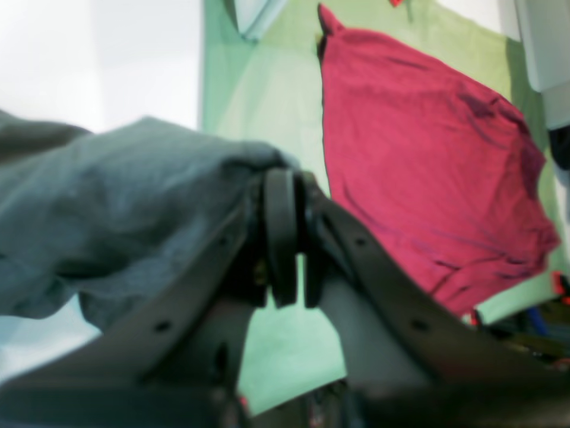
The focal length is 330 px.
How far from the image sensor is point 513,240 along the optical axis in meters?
0.733

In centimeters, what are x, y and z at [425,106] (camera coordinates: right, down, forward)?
(26.8, -20.4, 61.1)

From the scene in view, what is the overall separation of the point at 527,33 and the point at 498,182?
1.847 ft

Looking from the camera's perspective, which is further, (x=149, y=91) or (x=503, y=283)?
(x=503, y=283)

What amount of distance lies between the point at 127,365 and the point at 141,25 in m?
0.406

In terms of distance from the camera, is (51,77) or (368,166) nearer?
(51,77)

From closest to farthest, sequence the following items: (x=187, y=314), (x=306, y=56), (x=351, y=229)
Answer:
1. (x=187, y=314)
2. (x=351, y=229)
3. (x=306, y=56)

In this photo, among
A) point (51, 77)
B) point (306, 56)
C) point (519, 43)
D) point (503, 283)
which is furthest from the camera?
point (519, 43)

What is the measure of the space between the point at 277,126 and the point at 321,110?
0.084 metres

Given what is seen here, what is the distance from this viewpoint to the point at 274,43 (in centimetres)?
44.5

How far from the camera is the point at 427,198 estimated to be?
1.898ft

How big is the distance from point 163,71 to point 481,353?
1.305 ft

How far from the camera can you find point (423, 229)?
0.560 meters

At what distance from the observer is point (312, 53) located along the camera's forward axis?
48.0cm

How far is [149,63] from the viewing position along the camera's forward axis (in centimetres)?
35.7

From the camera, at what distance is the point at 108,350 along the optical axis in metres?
0.052

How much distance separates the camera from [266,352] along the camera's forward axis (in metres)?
0.389

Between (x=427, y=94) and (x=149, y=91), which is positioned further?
(x=427, y=94)

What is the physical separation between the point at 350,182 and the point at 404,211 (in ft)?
0.417

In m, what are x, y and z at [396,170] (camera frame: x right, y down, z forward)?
(0.188, -0.073, 0.543)

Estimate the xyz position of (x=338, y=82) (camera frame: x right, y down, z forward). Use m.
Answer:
(0.083, -0.200, 0.495)

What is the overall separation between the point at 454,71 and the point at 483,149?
7.33 inches

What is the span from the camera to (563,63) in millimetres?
884
